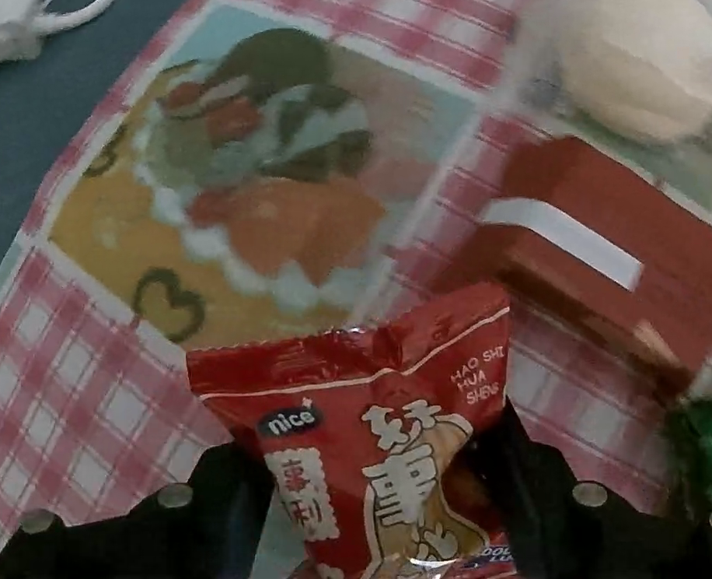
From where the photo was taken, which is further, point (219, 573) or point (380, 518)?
point (380, 518)

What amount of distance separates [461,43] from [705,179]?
0.315ft

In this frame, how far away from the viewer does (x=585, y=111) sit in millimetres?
128

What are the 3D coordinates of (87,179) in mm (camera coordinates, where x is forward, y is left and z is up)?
(151, 98, 39)

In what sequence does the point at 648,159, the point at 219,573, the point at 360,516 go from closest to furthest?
the point at 219,573 < the point at 360,516 < the point at 648,159

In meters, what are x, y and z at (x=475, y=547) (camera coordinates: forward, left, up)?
(0.089, -0.025, -0.055)

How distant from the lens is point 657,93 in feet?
0.341

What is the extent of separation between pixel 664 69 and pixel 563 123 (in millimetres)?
41

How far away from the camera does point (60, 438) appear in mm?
130

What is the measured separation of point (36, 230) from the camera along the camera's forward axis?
14.9 centimetres

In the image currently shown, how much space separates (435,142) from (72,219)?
0.416 ft

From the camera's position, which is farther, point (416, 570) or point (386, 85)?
point (386, 85)

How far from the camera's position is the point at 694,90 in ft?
0.324

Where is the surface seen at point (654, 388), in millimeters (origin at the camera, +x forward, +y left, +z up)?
(113, -83, -28)

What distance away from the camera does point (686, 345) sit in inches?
3.80

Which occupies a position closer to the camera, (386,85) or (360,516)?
(360,516)

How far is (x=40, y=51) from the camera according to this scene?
0.562 feet

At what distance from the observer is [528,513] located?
0.233 ft

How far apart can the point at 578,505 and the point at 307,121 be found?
12.9 centimetres

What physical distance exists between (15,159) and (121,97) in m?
0.057

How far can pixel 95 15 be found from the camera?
0.556 feet

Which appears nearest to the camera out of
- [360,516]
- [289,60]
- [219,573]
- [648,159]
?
[219,573]

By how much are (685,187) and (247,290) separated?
0.142 meters
